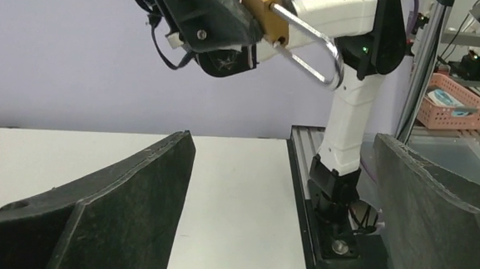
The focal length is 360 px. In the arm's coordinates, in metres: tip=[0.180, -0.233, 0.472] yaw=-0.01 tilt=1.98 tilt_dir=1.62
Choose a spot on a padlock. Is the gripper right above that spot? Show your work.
Padlock: at (264, 12)
Going straight down, the gripper lands: below the image
Gap right in the image ≈ -0.015 m
Gap up in the image ≈ 0.049 m
Image right, in the arm's axes = (cos(yaw), sin(yaw)) = (cos(-0.01), sin(-0.01)) = (1.000, -0.010)
Image up, in the arm's axes = (-sin(yaw), cos(yaw)) = (0.010, 1.000)
Move = gap right × image right + gap up × image up = -0.015 × (1.000, -0.010) + 0.049 × (0.010, 1.000) = (-0.015, 0.049) m
Goal = tip + move = (0.180, -0.233) + (-0.015, 0.049) = (0.165, -0.184) m
Length of the move = √((-0.015)² + 0.049²) = 0.051 m
Lined up (within 0.02 m)? 0.051 ≥ 0.02, so no
